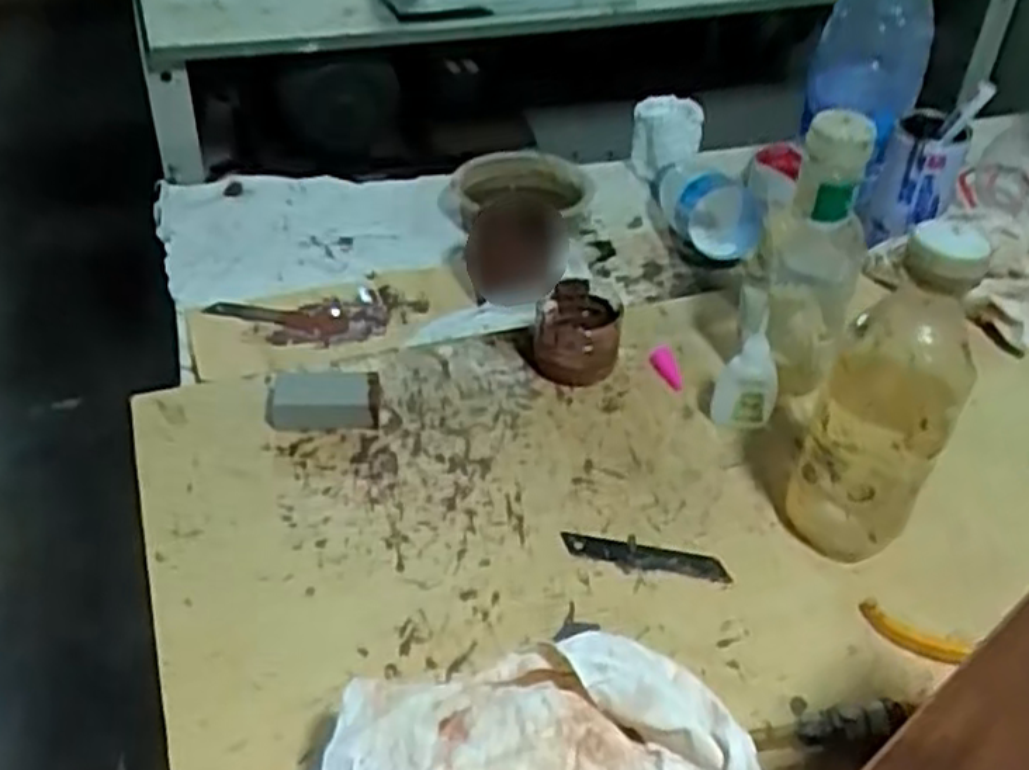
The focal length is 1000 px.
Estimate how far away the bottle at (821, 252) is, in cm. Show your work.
Opposite edges: (828, 109), (801, 395)
Actual size ≈ 19.5 cm
Apparent size = √((828 - 801)² + (395 - 109)²) = 287 px
Depth = focal length · actual size / apparent size = 1000 · 19.5 / 287 = 67.9 cm
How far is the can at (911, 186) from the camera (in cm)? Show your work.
Opposite edges: (922, 108), (871, 246)
Actual size ≈ 13.2 cm
Apparent size = √((922 - 871)² + (246 - 108)²) = 147 px
Depth = focal length · actual size / apparent size = 1000 · 13.2 / 147 = 89.8 cm
